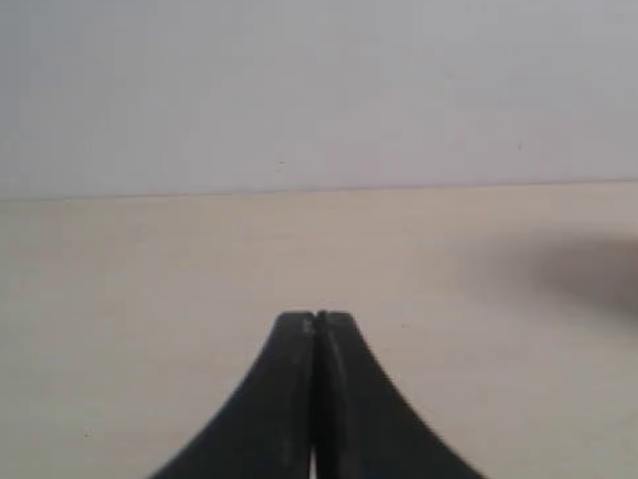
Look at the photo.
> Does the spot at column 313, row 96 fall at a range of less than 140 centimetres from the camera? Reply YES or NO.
YES.
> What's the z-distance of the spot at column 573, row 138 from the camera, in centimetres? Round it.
Looks like 68 centimetres.
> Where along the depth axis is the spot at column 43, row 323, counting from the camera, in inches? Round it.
20 inches or so.
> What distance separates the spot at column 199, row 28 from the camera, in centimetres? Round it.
61 centimetres or so.
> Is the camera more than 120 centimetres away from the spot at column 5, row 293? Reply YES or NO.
NO.
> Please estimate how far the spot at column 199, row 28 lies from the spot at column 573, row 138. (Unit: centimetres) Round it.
Looks like 40 centimetres.
